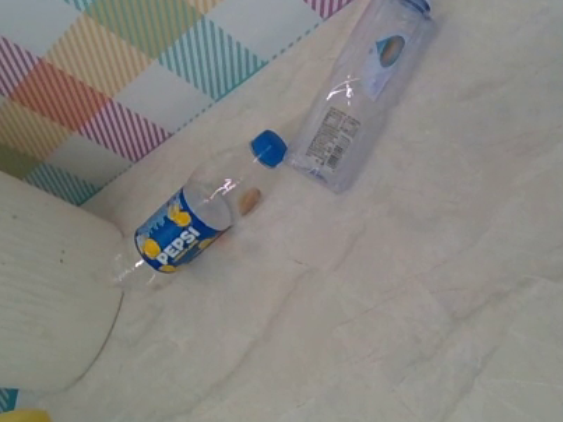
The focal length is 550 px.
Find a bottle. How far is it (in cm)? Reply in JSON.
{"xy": [331, 146], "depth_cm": 41.1}
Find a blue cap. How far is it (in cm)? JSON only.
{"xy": [268, 148], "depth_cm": 47.2}
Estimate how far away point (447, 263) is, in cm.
36.1
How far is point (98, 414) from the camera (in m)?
0.58
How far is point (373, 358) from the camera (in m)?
0.37
